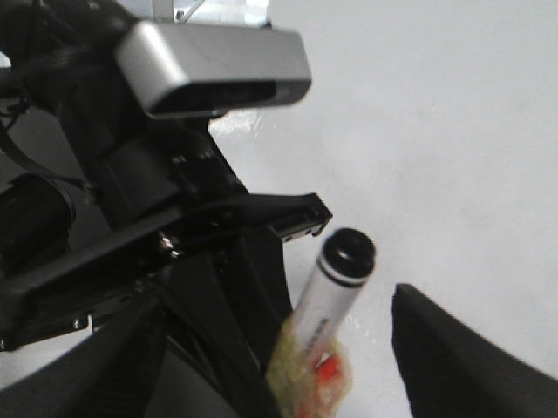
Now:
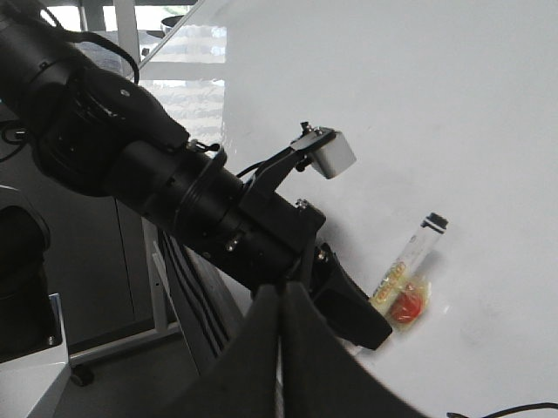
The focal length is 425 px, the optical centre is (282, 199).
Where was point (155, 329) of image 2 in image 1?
hidden
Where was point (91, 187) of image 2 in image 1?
moved
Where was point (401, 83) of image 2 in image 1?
[469, 61]
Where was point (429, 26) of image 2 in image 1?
out of view
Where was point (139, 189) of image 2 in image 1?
moved
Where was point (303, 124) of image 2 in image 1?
moved
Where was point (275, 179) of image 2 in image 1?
moved
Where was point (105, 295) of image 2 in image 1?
hidden
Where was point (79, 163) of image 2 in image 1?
moved
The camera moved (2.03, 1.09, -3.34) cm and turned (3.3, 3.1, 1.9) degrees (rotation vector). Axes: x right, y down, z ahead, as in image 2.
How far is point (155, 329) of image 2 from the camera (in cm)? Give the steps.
Match in image 1: hidden, so can't triangulate
Depth by eye ≈ 131.1 cm
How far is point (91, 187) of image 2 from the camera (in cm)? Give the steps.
Match in image 1: it moved, so can't triangulate
Depth by eye ≈ 25.2 cm
